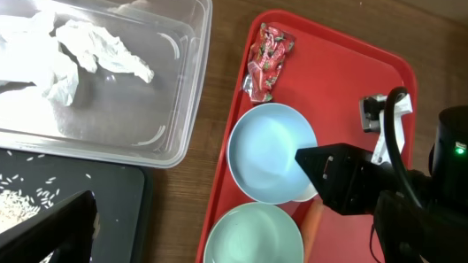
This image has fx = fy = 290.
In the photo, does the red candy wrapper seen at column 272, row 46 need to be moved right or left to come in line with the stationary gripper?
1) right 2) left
2)

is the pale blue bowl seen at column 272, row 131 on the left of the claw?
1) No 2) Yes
1)

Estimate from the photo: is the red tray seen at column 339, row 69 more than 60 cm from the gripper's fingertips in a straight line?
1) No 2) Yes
1)

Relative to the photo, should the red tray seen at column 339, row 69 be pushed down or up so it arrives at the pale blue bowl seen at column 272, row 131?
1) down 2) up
1)

